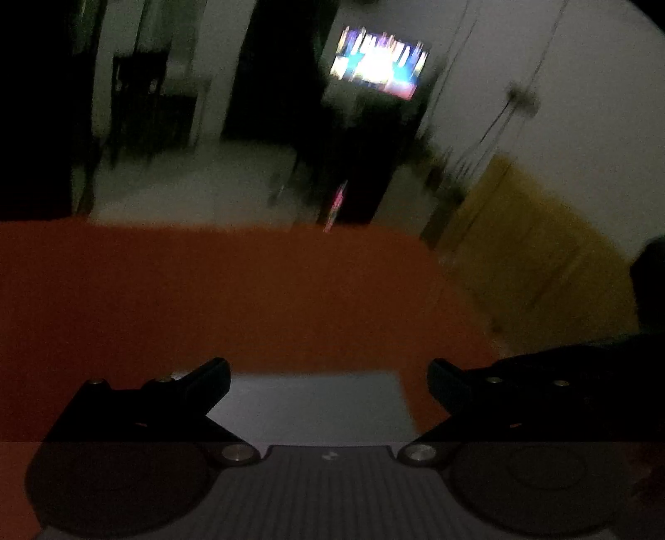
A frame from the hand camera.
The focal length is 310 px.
| distance from the spot at pixel [226, 176] to the spot at pixel [194, 337] (mm) | 1984 |
| distance between the spot at pixel [447, 141] and the spot at pixel [98, 343] (mm) | 1707 |
| the spot at pixel [447, 141] depth (from camera) (mm) | 1440 |
| the spot at pixel [338, 414] depth from viewpoint (mm) | 429 |
| the spot at pixel [247, 411] / the spot at pixel [454, 379] distance (mm) | 359 |
